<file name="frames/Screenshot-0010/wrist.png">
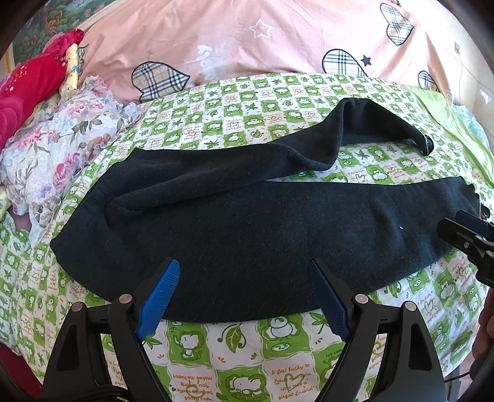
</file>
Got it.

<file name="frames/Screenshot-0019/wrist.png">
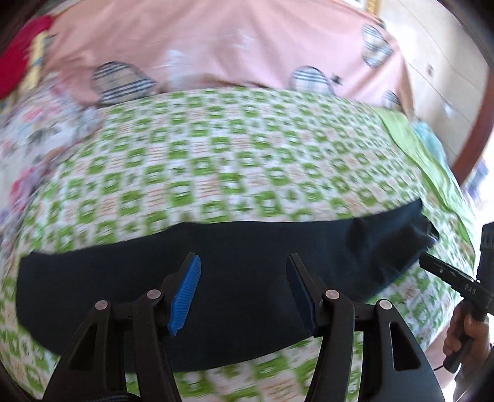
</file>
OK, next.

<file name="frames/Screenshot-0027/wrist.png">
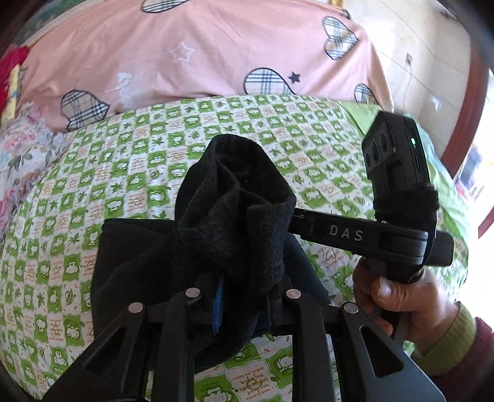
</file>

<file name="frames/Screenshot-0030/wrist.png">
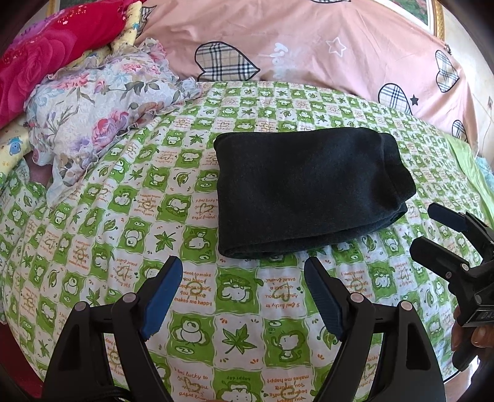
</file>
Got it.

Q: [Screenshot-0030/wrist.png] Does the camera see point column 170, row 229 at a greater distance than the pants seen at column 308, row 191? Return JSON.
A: {"value": true}
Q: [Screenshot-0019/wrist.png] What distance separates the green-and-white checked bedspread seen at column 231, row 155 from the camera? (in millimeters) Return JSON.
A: {"value_mm": 324}
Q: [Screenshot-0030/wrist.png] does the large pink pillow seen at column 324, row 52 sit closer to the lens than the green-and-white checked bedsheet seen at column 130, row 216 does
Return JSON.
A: {"value": false}
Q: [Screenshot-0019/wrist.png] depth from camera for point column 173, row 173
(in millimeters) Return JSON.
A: {"value_mm": 285}
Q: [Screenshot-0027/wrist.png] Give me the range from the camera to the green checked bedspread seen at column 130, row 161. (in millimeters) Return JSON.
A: {"value_mm": 317}
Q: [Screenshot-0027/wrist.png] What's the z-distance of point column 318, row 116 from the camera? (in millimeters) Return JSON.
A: {"value_mm": 475}
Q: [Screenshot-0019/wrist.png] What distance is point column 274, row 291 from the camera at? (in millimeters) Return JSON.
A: {"value_mm": 191}
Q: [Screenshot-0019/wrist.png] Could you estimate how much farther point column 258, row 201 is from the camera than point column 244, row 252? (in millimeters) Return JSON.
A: {"value_mm": 62}
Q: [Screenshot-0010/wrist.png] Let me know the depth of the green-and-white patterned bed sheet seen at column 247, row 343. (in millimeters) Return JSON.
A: {"value_mm": 126}
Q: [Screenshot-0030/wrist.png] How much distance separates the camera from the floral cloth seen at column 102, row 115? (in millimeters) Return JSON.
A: {"value_mm": 258}
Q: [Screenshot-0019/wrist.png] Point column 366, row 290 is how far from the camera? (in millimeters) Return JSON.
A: {"value_mm": 199}
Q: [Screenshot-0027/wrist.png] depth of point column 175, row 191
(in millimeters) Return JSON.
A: {"value_mm": 291}
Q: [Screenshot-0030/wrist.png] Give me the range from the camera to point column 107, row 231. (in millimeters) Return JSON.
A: {"value_mm": 186}
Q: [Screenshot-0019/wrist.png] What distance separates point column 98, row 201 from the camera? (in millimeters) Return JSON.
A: {"value_mm": 236}
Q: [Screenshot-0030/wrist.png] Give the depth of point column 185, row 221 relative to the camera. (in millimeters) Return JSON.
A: {"value_mm": 209}
